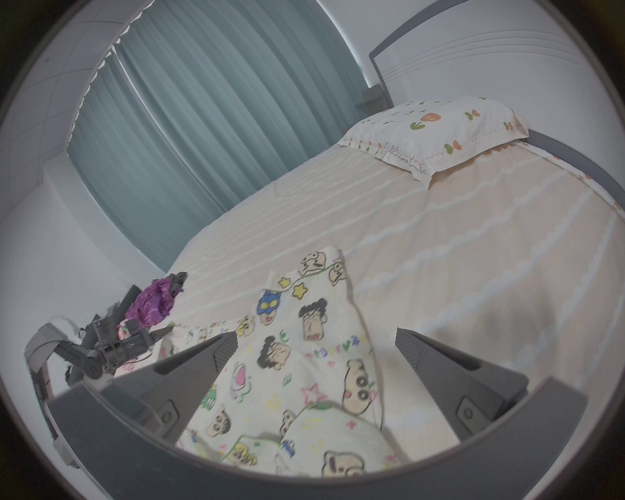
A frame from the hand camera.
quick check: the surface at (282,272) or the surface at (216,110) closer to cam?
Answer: surface at (282,272)
